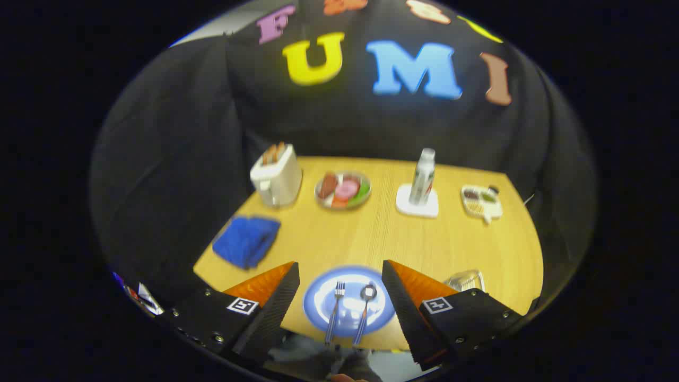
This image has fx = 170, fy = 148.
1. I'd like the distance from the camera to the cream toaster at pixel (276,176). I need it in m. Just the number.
0.55
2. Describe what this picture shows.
A fisheye view from a gripper shows a light wooden table with a blue plate holding a fork and spoon, a crumpled blue cloth, a toaster, a dish of food, a bottle and a divided white tray, in front of a black backdrop with colorful letters.
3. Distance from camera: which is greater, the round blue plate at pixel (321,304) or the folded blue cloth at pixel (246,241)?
folded blue cloth
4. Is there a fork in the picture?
Yes, there is
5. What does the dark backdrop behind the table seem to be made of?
Black fabric
